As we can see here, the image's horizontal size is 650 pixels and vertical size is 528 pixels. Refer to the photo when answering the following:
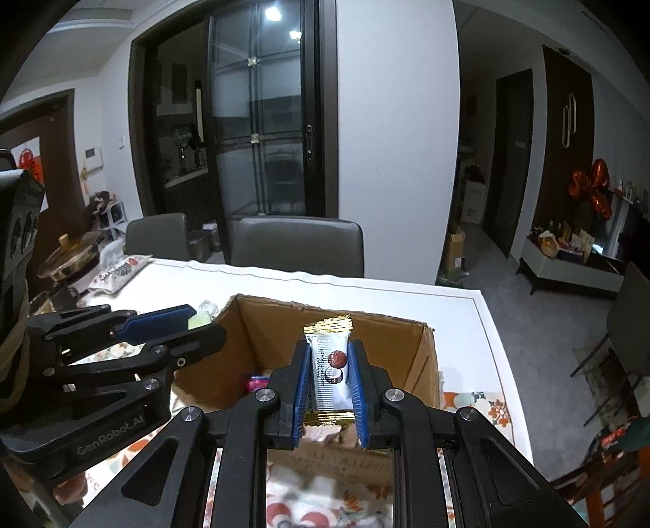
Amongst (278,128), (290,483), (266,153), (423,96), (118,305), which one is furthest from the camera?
(266,153)

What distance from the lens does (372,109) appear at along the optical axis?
977mm

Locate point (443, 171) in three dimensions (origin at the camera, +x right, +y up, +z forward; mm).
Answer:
(569, 542, 1074)

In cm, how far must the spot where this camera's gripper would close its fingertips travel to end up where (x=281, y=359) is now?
23.6

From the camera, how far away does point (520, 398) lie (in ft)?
3.052

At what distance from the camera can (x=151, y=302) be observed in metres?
0.523

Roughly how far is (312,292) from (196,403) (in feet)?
1.315

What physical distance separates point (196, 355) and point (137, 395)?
52 mm

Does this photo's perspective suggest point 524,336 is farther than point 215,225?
No

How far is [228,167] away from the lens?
4.528 feet

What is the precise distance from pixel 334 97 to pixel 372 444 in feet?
4.269

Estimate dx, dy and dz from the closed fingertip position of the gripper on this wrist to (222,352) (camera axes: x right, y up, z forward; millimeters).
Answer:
(-127, -50, 142)

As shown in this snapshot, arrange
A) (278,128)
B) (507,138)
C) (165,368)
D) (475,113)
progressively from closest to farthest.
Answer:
(165,368), (278,128), (507,138), (475,113)

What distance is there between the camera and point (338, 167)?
1.178 meters

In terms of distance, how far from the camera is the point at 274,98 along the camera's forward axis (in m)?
1.106

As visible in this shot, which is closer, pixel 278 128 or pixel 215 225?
pixel 278 128

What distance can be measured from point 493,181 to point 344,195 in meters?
2.475

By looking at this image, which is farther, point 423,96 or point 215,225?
point 215,225

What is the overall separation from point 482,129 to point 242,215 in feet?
10.771

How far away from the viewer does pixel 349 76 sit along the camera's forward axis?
89.8 centimetres

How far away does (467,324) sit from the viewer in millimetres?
453

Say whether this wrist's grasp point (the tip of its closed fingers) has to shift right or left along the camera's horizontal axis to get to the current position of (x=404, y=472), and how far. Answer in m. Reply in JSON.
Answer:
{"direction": "right", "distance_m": 0.017}

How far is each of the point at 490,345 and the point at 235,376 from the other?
0.447m

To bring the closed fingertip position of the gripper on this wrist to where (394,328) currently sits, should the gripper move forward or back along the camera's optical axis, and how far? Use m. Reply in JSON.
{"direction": "forward", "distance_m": 0.131}

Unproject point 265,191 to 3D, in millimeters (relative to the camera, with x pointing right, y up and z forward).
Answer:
(-388, 544, 1442)

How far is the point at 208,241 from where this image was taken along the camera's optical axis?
2200mm

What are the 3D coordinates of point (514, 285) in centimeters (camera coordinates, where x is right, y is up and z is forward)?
(165.4, -4.9, 178.9)
